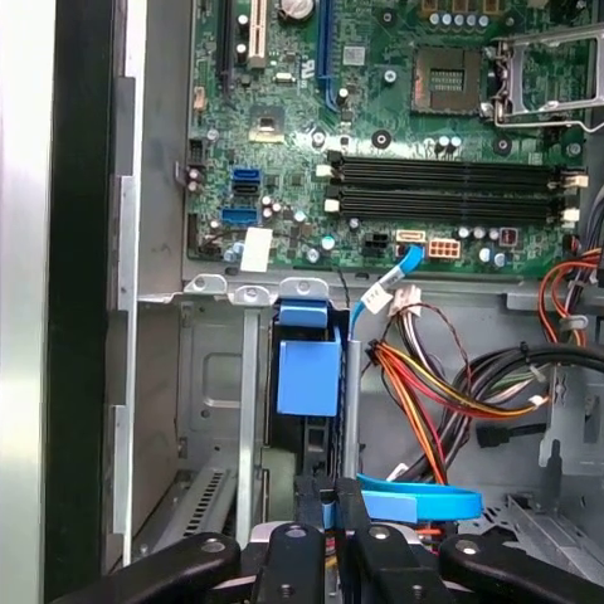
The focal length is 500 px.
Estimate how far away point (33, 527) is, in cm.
34.7
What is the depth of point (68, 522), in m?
0.163
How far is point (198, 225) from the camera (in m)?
0.314
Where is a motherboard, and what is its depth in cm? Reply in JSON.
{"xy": [349, 135], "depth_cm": 31.1}
